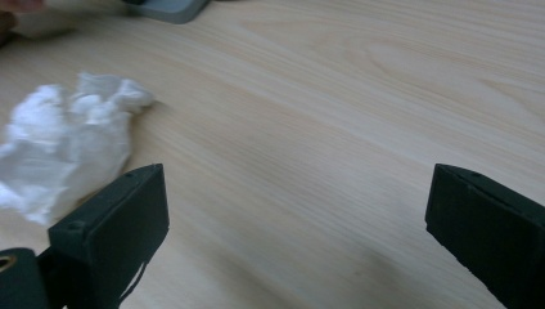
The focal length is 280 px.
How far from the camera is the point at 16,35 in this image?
0.221m

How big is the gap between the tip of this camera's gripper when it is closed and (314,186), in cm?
2.6

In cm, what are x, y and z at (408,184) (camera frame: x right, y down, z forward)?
(6.4, 1.4, 13.1)

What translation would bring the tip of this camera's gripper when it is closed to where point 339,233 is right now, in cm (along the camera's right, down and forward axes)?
(2.1, 2.8, 1.0)

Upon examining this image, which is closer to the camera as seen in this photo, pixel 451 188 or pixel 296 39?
pixel 451 188

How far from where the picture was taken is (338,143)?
0.145m

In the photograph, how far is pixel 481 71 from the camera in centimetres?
16.2

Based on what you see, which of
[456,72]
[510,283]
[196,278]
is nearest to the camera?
[510,283]

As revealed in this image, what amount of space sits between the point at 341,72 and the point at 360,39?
34 mm

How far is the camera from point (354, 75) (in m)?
0.168

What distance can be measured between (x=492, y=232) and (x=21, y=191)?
0.168 m

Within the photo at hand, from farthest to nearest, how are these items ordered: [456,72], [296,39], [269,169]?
[296,39], [456,72], [269,169]

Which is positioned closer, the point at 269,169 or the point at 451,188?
the point at 451,188

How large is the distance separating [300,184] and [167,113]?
90 mm

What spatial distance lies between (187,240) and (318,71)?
0.121 metres

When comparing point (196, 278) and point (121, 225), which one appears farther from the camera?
point (196, 278)

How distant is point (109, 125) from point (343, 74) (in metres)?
0.133

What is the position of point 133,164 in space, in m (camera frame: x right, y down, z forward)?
(-0.074, 0.005, 0.149)

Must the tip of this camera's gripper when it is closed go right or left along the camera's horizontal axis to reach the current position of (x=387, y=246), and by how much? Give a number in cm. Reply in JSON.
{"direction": "right", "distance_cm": 4.0}

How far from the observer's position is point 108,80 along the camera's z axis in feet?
0.489

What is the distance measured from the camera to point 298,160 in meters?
0.142

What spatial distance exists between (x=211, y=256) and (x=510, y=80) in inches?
7.34

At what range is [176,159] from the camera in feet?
0.488

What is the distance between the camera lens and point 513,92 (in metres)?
0.153

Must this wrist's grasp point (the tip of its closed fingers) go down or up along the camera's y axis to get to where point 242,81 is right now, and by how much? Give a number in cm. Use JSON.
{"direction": "up", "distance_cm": 5.1}

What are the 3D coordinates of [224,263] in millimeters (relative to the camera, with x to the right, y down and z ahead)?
(-21, 47, 120)

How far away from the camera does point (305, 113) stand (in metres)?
0.157
